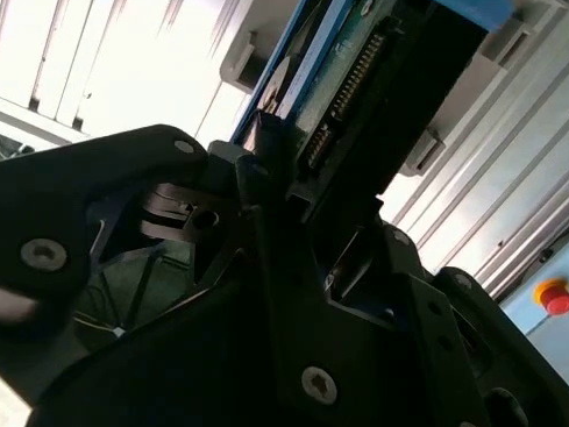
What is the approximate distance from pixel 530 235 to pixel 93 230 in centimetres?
50.4

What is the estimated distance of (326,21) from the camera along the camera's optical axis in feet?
0.49

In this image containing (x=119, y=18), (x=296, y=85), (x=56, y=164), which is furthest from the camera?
(x=119, y=18)

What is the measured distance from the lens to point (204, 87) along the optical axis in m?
0.40

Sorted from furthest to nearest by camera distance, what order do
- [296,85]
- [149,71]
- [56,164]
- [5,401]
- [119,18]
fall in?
1. [149,71]
2. [119,18]
3. [296,85]
4. [56,164]
5. [5,401]

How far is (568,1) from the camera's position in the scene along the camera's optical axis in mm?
324

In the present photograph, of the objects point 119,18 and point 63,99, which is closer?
point 119,18

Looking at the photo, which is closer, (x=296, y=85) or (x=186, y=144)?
(x=186, y=144)

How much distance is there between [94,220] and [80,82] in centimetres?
35.1

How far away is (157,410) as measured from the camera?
6.0cm

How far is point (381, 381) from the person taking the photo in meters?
0.08

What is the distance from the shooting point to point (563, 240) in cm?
47.7

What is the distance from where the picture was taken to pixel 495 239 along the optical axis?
19.53 inches

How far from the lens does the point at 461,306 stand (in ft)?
0.37

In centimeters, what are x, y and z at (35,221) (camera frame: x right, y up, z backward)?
(-4.0, -0.1, -7.3)

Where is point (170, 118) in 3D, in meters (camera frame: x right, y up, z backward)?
(-0.103, 0.087, -0.412)

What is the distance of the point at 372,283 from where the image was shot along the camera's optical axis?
0.12 metres

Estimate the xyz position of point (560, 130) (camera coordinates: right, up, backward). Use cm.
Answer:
(25.7, 7.7, -42.9)

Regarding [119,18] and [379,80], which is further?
[119,18]

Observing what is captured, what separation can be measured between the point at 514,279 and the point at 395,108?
494 mm

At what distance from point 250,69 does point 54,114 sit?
18.4cm

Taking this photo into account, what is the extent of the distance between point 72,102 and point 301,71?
1.036 ft
